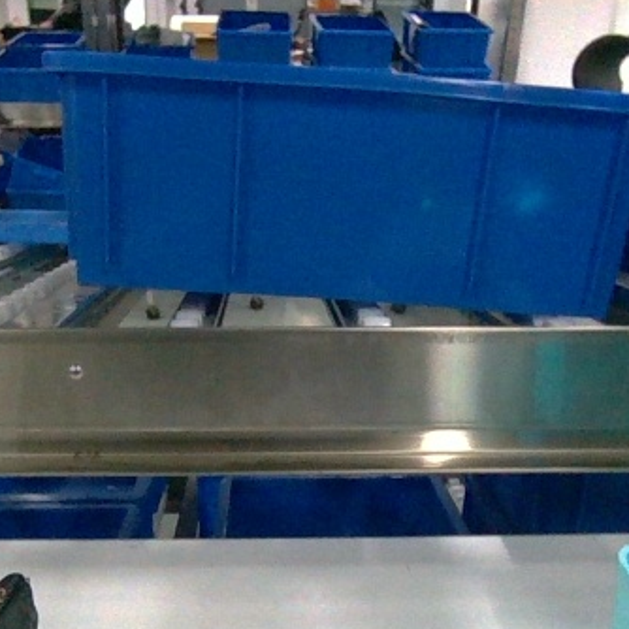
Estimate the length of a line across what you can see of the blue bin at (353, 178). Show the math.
Real span ~ 16.6 cm
Opposite edges: (346, 296), (361, 70)
Span in pixels = sqrt((361 - 346)**2 + (296 - 70)**2) = 226 px
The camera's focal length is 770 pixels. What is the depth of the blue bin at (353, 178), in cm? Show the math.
Depth = focal length * real span / span in pixels = 770 * 16.6 / 226 = 56.6 cm
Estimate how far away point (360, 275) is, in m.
0.611
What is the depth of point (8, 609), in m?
0.090
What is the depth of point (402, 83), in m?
0.539
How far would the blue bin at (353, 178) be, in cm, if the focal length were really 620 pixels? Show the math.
Depth = focal length * real span / span in pixels = 620 * 16.6 / 226 = 45.5 cm
